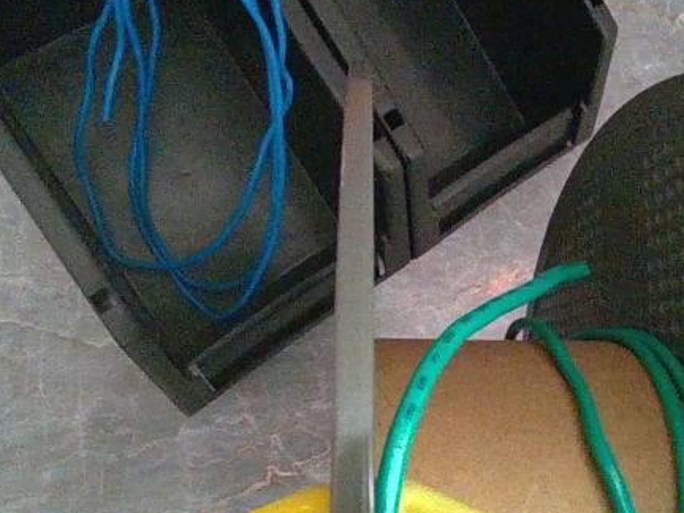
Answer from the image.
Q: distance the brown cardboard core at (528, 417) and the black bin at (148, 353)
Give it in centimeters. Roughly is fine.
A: 15 centimeters.
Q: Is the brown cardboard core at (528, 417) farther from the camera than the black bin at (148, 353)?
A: No.
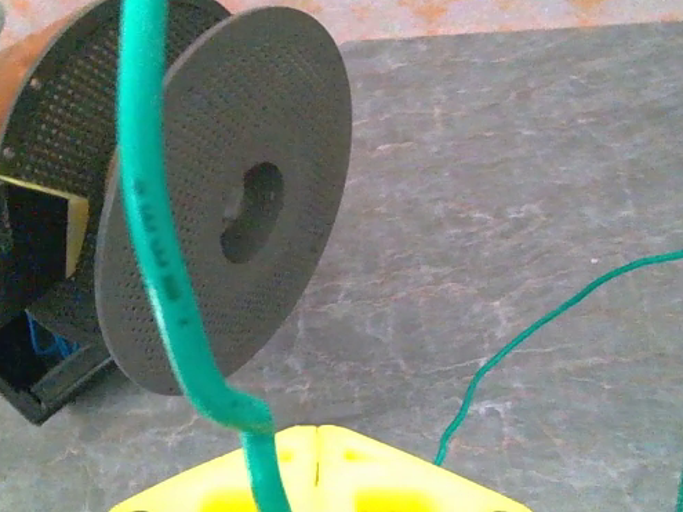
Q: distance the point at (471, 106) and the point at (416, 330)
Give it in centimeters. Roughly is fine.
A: 22 centimeters.
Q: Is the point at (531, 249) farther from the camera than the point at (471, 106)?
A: No.
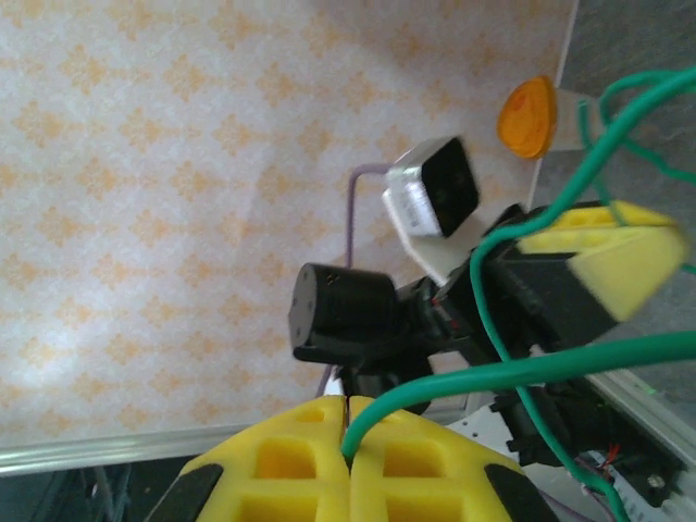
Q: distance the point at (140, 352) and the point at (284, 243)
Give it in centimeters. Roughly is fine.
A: 31 centimeters.
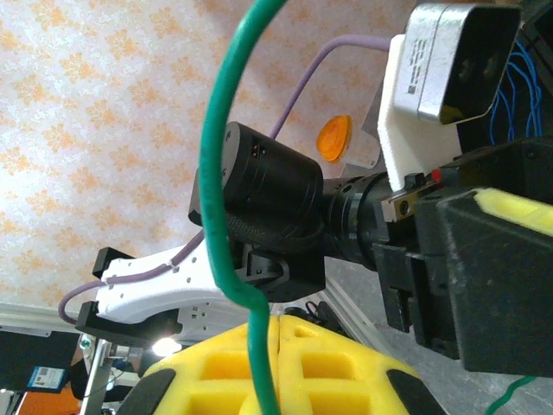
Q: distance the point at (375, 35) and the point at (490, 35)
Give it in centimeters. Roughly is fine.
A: 76 centimeters.
